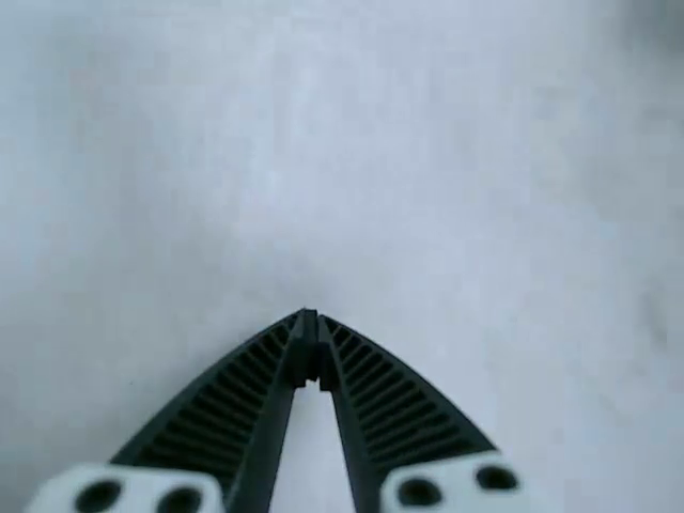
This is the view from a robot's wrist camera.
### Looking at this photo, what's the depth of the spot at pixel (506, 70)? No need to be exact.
15 cm.

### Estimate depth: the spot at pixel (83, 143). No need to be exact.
15 cm.

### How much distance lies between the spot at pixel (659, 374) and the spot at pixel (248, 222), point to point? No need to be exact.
13 cm.

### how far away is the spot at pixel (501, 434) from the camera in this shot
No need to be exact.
14 cm.

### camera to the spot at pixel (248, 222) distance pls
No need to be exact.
15 cm.

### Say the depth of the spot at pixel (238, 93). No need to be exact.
15 cm.

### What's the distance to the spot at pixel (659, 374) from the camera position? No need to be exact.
14 cm.

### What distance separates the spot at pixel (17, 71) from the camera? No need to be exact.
16 cm.

